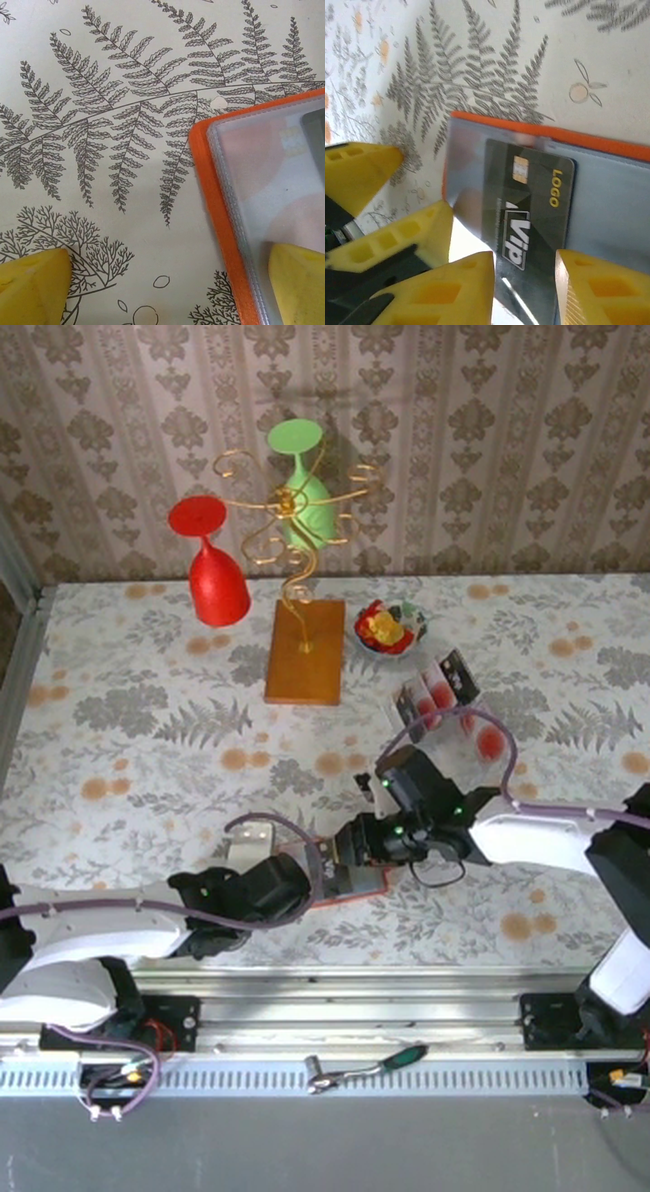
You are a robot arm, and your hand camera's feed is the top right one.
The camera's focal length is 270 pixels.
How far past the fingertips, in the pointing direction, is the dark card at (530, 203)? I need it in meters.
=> 0.037 meters.
